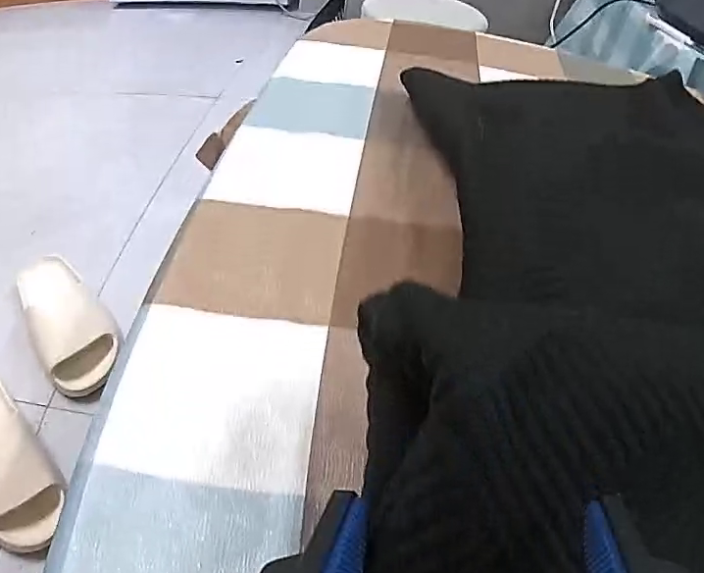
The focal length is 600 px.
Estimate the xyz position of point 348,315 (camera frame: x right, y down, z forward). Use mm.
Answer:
(-1, 11, 230)

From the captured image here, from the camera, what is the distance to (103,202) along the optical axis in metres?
1.097

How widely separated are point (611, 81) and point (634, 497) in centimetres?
39.1

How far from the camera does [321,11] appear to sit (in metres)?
1.755

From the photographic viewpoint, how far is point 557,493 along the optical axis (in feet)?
0.448

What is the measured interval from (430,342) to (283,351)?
0.228ft

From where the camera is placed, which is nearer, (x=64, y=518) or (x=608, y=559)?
(x=608, y=559)

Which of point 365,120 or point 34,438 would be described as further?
point 34,438

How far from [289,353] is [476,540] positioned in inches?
4.14

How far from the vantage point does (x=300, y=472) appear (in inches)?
7.15

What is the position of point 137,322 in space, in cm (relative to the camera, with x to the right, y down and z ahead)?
(-8.2, 1.2, 22.2)

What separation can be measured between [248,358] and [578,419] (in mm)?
116

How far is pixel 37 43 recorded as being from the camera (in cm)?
163.3

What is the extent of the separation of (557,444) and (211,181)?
20.9 cm

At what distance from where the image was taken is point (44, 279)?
0.863 meters

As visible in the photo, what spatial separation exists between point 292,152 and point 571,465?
221 millimetres

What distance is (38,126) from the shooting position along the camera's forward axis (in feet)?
4.236

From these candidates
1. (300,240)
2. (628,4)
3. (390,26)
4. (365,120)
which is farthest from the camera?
(628,4)

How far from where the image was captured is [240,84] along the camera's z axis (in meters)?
1.449

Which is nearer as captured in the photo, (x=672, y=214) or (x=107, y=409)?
(x=107, y=409)

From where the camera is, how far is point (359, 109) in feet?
1.144

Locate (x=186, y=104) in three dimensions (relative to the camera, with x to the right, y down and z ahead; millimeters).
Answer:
(-405, -433, 1370)

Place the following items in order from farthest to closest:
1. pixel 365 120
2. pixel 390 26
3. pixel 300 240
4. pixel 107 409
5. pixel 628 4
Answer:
1. pixel 628 4
2. pixel 390 26
3. pixel 365 120
4. pixel 300 240
5. pixel 107 409
